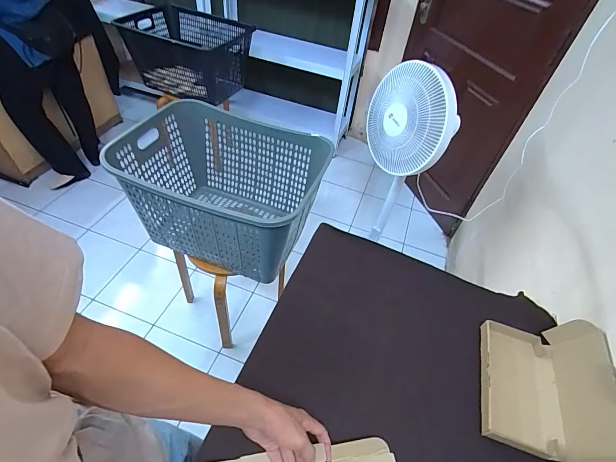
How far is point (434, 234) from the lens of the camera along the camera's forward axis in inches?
74.69

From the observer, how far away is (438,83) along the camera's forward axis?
3.129 ft

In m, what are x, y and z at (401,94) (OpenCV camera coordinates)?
(0.287, -0.416, 1.034)

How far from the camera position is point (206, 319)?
1.472 metres

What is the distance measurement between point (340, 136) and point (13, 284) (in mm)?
2372

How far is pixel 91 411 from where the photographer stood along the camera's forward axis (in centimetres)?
39.5

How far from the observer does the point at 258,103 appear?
2489 millimetres

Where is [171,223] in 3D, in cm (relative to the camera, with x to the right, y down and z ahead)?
(-38.8, -2.0, 96.1)

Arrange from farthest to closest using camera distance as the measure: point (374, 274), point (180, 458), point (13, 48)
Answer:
point (13, 48) > point (374, 274) > point (180, 458)

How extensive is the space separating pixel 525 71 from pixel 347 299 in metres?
1.304

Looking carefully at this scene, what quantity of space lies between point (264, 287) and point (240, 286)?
4.27 inches

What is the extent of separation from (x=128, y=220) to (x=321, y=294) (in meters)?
1.390

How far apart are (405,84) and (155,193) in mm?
772

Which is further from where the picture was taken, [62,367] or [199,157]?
[199,157]

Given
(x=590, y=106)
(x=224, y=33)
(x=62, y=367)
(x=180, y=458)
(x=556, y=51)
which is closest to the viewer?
(x=62, y=367)

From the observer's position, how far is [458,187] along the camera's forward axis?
1.757m

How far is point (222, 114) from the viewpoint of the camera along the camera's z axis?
3.630 ft

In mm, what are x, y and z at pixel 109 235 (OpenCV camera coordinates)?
(-1002, 24, 1706)

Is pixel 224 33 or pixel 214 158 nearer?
pixel 214 158

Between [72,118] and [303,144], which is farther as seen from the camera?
[72,118]

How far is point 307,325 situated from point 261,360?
104 mm

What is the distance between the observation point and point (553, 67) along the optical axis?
4.073 ft

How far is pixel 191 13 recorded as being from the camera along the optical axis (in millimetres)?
1839
